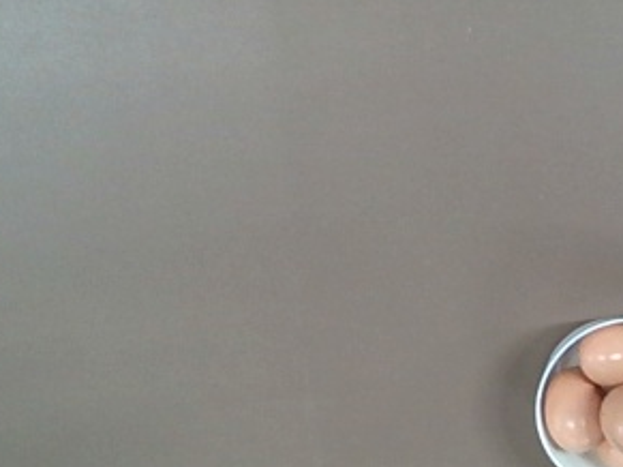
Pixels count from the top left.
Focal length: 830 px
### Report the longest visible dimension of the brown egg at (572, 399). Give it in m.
Approximately 0.051m

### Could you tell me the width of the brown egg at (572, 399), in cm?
Approximately 3.3cm

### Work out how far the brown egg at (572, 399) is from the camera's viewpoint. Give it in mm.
Approximately 522mm

